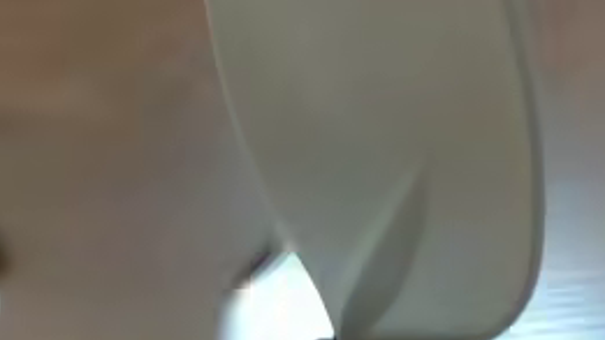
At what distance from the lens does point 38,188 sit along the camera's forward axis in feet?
0.861

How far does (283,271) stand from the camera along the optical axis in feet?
0.827

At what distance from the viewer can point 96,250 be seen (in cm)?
26.7

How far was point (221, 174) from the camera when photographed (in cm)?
25.3

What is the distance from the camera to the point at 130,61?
244 millimetres

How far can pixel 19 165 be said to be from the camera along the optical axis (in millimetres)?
260

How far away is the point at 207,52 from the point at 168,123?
28 millimetres

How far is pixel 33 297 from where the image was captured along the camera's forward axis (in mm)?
276

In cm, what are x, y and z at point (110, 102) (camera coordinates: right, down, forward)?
(-6.2, -2.2, 24.9)

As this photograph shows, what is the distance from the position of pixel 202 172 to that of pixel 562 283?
4.96 inches

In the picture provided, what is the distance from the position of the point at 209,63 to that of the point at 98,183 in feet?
0.188

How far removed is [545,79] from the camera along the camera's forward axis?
230 mm

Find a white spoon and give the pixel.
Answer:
(374, 93)

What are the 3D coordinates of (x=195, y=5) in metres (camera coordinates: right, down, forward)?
(-0.033, -0.052, 0.235)
